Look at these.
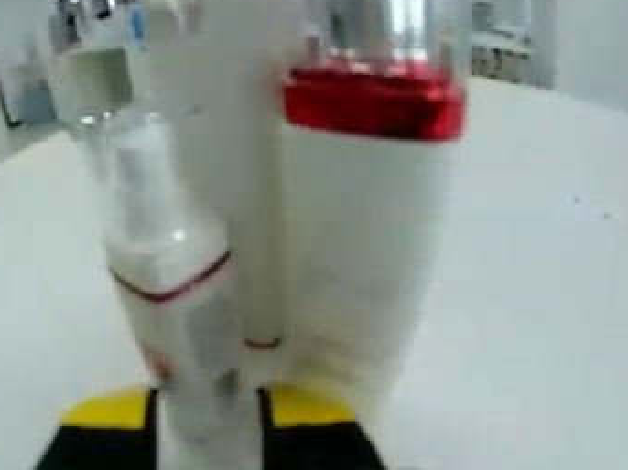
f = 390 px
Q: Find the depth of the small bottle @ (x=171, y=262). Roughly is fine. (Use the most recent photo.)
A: Roughly 8 cm
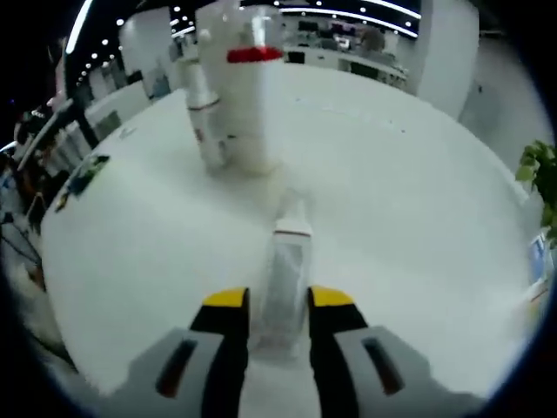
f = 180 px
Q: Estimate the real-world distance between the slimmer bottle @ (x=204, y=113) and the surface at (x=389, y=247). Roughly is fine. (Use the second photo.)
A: Roughly 20 cm
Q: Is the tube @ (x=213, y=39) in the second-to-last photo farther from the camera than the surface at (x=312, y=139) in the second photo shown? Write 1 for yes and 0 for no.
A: 0
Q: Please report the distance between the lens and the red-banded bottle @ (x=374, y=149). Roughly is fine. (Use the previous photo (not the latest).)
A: Roughly 7 cm
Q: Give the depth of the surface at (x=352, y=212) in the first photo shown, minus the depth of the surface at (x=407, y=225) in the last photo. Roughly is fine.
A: -8 cm
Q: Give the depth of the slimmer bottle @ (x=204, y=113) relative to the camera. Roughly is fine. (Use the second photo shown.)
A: Roughly 13 cm
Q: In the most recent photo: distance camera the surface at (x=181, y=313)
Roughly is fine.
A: Roughly 11 cm
